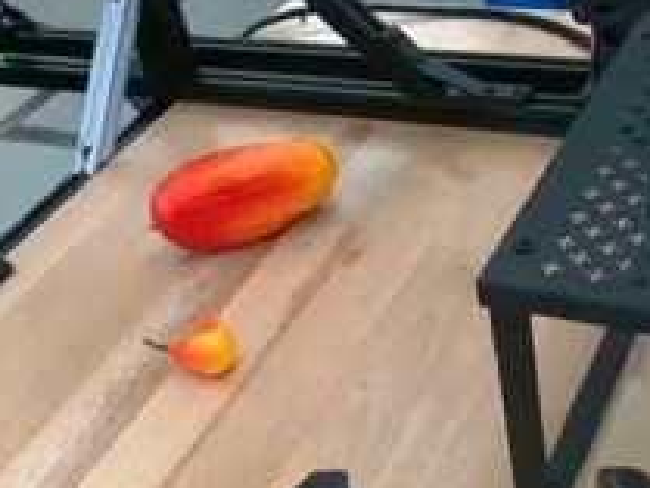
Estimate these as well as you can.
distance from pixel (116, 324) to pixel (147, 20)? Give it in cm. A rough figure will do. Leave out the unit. 31
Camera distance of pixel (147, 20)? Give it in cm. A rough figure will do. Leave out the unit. 85
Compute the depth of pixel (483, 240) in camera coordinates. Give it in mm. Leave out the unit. 649
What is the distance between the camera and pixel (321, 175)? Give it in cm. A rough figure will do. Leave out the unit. 70
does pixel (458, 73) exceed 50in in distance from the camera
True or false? false
